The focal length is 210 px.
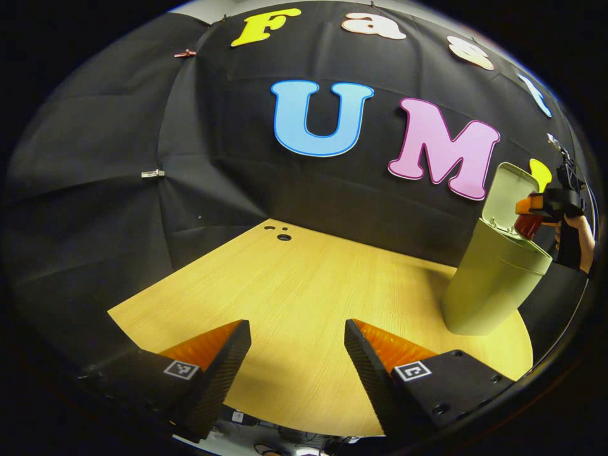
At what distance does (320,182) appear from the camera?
70.4cm

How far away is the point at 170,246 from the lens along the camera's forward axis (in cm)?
74.6

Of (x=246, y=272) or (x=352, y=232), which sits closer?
(x=246, y=272)

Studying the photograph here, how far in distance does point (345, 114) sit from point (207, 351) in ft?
2.268

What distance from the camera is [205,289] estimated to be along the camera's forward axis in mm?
421

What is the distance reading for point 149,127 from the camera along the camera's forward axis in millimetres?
490

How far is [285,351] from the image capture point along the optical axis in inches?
11.75

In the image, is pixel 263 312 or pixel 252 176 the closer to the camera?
pixel 263 312

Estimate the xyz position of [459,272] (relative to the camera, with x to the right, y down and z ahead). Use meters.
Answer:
(0.412, 0.129, 0.414)

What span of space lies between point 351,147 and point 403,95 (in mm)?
279

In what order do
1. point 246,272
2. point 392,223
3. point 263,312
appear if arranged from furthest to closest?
point 392,223, point 246,272, point 263,312

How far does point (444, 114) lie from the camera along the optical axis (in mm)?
423

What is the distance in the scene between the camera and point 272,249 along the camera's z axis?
673mm

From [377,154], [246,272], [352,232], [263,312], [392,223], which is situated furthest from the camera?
[352,232]

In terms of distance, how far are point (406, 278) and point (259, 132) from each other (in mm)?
767

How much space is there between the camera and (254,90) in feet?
1.894

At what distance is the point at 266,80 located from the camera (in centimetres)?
55.0

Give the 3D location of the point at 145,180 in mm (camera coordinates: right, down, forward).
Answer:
(-586, -207, 572)

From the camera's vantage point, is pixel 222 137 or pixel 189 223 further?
pixel 189 223

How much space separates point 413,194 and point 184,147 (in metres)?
0.858

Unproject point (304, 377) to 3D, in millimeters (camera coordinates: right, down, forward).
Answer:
(0, 272, 244)

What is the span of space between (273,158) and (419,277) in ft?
2.309

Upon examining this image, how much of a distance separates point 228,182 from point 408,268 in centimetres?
79.0
